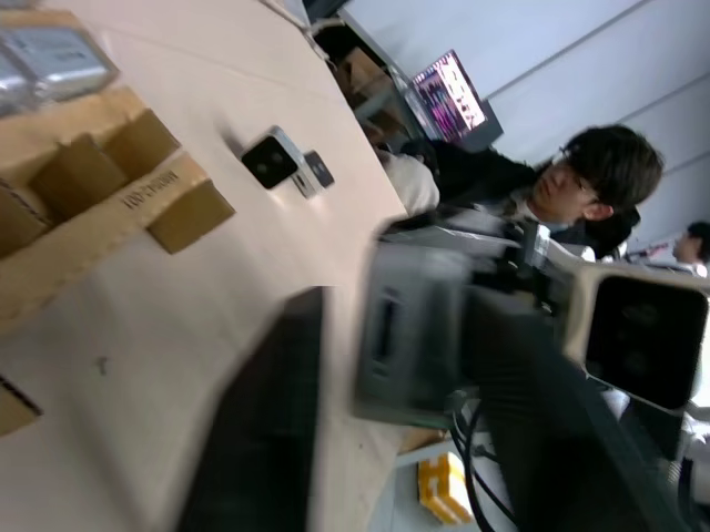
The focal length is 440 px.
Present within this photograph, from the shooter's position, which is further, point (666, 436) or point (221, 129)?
point (221, 129)

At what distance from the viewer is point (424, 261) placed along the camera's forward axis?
10.4 centimetres

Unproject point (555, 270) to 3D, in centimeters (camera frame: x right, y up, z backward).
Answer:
(7.2, -0.1, -15.8)

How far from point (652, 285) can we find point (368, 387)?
0.324 feet

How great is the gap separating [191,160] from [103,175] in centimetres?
6.4

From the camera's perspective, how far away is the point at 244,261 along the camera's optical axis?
1.029 ft

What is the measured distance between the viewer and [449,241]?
5.02 inches

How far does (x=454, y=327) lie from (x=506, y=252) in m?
0.06

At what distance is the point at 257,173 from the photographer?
1.222ft

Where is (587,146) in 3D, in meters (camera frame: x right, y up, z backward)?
(0.546, 0.288, -1.024)

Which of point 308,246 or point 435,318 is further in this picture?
point 308,246

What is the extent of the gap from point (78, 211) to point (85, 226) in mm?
34

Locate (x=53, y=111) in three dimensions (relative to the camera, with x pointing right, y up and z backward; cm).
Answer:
(-12.9, 6.8, -18.5)

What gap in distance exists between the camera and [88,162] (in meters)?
0.19

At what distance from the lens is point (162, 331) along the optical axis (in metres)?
0.23

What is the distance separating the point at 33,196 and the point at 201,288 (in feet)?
0.32

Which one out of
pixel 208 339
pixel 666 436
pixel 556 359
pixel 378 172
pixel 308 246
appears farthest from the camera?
pixel 378 172

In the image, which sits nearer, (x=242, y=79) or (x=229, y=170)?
(x=229, y=170)

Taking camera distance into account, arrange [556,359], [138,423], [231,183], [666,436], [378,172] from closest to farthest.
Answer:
[556,359] → [666,436] → [138,423] → [231,183] → [378,172]

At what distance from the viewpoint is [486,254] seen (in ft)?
0.48

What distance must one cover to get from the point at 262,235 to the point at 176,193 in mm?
122

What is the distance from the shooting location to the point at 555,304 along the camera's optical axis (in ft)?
0.52

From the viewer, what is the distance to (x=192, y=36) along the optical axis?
0.40 m
